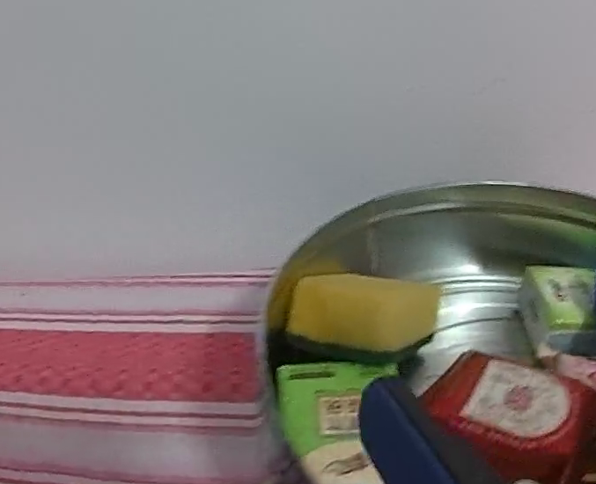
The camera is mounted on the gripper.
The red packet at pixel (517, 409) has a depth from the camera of 0.163 meters.
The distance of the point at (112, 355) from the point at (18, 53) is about 0.179 meters.
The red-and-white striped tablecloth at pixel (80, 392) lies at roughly 0.247 meters from the camera.
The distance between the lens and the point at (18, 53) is 0.259 meters.
